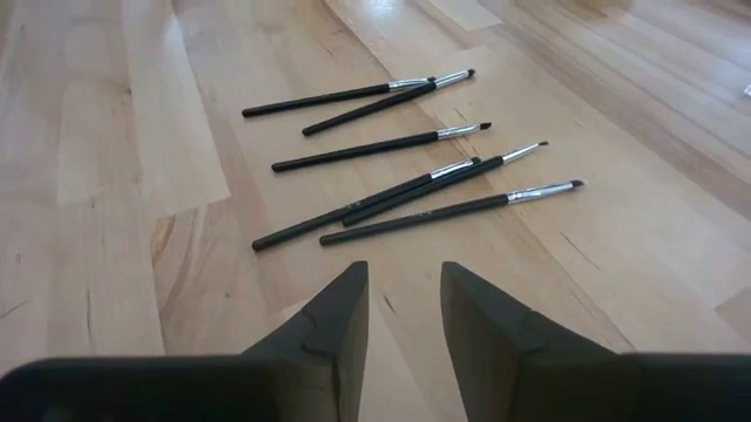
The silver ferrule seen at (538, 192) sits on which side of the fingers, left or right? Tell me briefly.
Looks like right.

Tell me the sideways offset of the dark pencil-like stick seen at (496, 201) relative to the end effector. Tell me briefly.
Best guess: 2.3 inches right.

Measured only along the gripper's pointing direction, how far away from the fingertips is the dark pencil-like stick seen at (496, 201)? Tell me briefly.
Something like 4.2 inches.

